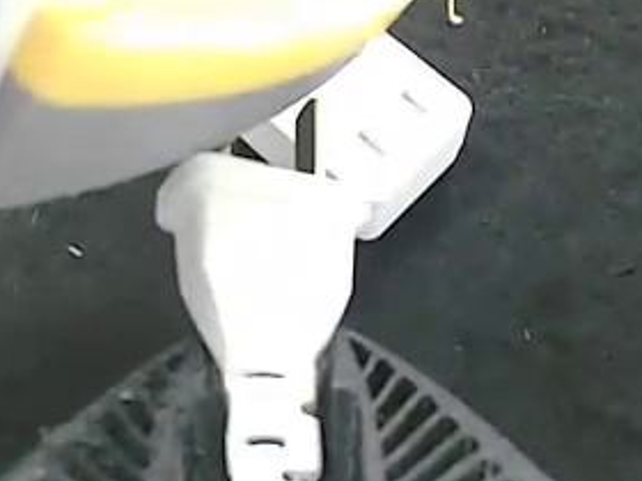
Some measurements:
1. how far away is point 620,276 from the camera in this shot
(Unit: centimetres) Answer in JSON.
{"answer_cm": 20.5}
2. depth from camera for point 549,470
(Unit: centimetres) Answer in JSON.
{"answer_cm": 19.0}
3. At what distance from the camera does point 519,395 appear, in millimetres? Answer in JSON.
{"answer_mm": 194}
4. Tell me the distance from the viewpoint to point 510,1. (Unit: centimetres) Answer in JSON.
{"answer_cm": 22.5}
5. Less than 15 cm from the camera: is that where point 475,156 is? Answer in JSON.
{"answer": false}
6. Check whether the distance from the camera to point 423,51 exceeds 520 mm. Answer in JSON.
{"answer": false}
